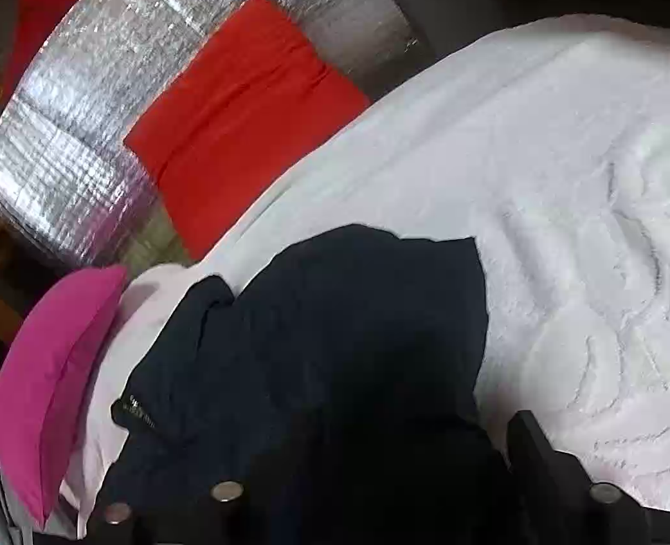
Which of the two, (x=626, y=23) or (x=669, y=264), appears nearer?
(x=669, y=264)

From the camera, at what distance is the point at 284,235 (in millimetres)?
411

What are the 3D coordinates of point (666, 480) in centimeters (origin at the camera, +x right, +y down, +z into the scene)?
(10.8, 6.9, 8.3)

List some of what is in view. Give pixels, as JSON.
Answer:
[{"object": "navy jacket", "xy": [341, 372]}]

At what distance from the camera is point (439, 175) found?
0.286m

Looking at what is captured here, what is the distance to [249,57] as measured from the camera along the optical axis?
624mm

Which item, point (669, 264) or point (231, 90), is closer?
point (669, 264)

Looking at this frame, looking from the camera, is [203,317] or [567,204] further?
[203,317]

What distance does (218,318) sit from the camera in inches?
12.24

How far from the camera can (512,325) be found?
16.8 cm

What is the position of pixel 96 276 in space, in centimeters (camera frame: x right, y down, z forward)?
(-33.9, -0.3, 48.7)

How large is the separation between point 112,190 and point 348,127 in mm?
613

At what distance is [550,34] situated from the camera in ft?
1.078

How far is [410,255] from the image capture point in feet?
0.643

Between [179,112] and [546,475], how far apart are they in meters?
0.779

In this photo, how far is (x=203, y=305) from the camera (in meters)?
0.330

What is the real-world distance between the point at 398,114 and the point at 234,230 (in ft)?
0.869

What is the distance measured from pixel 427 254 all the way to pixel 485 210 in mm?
65
